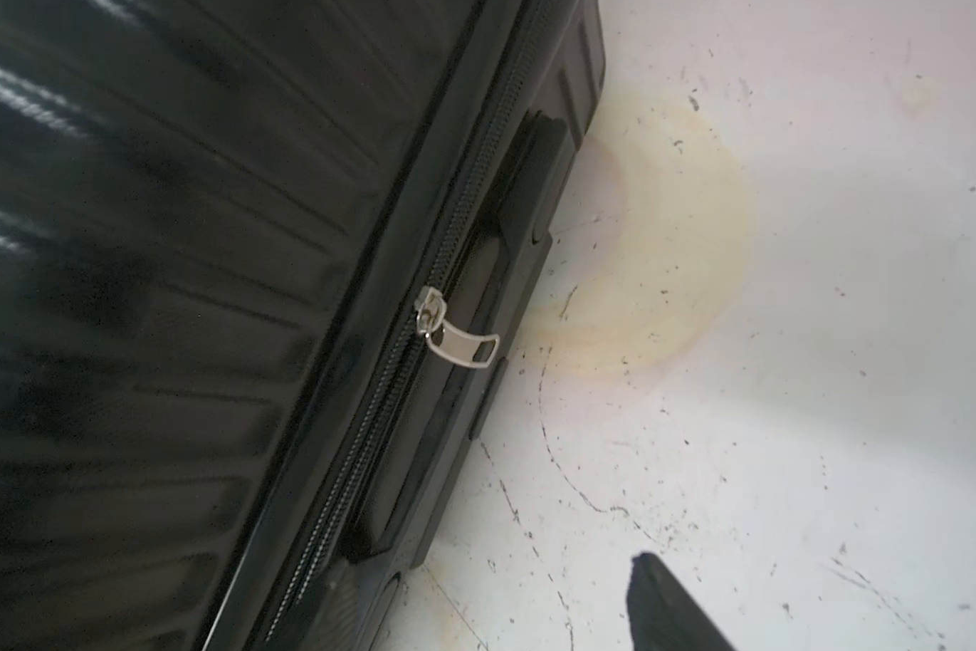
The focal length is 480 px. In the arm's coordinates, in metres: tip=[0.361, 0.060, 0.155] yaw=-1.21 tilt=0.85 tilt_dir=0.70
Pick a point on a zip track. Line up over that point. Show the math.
Zip track: at (369, 426)
Going straight down, the gripper lands at: (597, 534)
Offset right in the image ~ -0.048 m
Offset up in the image ~ 0.034 m
Image right, in the arm's axes = (cos(yaw), sin(yaw)) = (cos(-1.21), sin(-1.21)) = (0.353, -0.936)
Image up, in the arm's axes = (-sin(yaw), cos(yaw)) = (0.936, 0.353)
Move = offset right * image right + offset up * image up = -0.048 * (0.353, -0.936) + 0.034 * (0.936, 0.353) = (0.015, 0.057) m
Target = tip + move = (0.361, 0.060) + (0.015, 0.057) = (0.376, 0.117) m
Length of the move = sqrt(0.015**2 + 0.057**2) = 0.059 m
Lined up before moving (within 0.02 m)? 0.059 >= 0.02, so no
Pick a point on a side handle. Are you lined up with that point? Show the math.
Side handle: at (520, 206)
Going straight down, the gripper lands at: (597, 534)
Offset right in the image ~ -0.010 m
Offset up in the image ~ 0.116 m
Image right, in the arm's axes = (cos(yaw), sin(yaw)) = (cos(-1.21), sin(-1.21)) = (0.353, -0.936)
Image up, in the arm's axes = (-sin(yaw), cos(yaw)) = (0.936, 0.353)
Move = offset right * image right + offset up * image up = -0.010 * (0.353, -0.936) + 0.116 * (0.936, 0.353) = (0.105, 0.050) m
Target = tip + move = (0.361, 0.060) + (0.105, 0.050) = (0.466, 0.110) m
Length of the move = sqrt(0.105**2 + 0.050**2) = 0.116 m
Lined up (within 0.02 m)? 0.116 >= 0.02, so no
